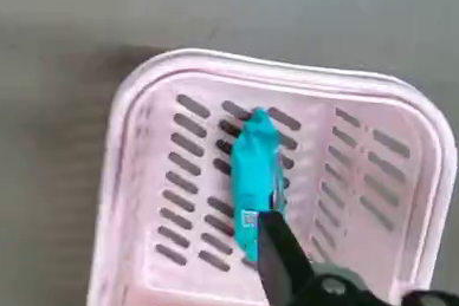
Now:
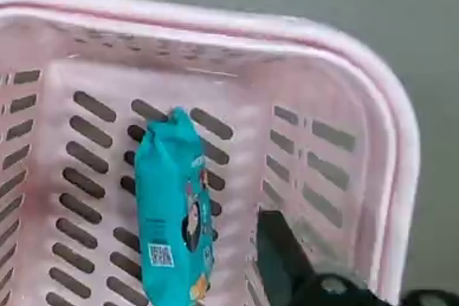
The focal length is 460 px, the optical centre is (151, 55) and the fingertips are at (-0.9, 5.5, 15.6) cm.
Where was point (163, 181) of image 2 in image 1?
[254, 166]
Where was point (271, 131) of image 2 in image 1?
[333, 127]
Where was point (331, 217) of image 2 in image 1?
[389, 200]
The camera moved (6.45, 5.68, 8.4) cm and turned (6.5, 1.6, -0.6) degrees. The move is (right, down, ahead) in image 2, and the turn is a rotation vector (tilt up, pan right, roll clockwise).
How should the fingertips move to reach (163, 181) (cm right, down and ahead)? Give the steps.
In image 1: (254, 166)
Lens distortion: small
Corrected for the turn = (254, 166) rotated by (-6.5, -1.6, 0.6) degrees = (242, 223)
Parallax in x = 242 - 163 = 79 px
Pixels from centre = 242 - 151 = 91 px
Depth = (focal length · move right - pixels from centre · move ahead) / parallax = (460 · 6.45 - 91 · 8.4) / 79 = (2967 - 764.4) / 79 = 2202.6 / 79 = 27.9 cm
Right of the camera = (x - centre x) · depth / focal length = (163 - 151) · 27.9 / 460 = 0.7 cm
Down from the camera = (y - centre y) · depth / focal length = (181 - 55) · 27.9 / 460 = 7.6 cm
From the fingertips = (right, down, depth) - fingertips = (0.7, 7.6, 27.9) - (-0.9, 5.5, 15.6) = (1.6, 2.1, 12.3) cm
Between the fingers? no
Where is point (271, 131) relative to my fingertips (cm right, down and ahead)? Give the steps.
In image 1: (333, 127)
Lens distortion: small
Corrected for the turn = (333, 127) rotated by (-6.5, -1.6, 0.6) degrees = (322, 182)
Parallax in x = 322 - 271 = 51 px
Pixels from centre = 322 - 151 = 171 px
Depth = (focal length · move right - pixels from centre · move ahead) / parallax = (460 · 6.45 - 171 · 8.4) / 51 = (2967 - 1436.4) / 51 = 1530.6 / 51 = 30.0 cm
Right of the camera = (x - centre x) · depth / focal length = (271 - 151) · 30.0 / 460 = 7.8 cm
Down from the camera = (y - centre y) · depth / focal length = (131 - 55) · 30.0 / 460 = 5.0 cm
From the fingertips = (right, down, depth) - fingertips = (7.8, 5.0, 30.0) - (-0.9, 5.5, 15.6) = (8.7, -0.5, 14.4) cm
Between the fingers? no
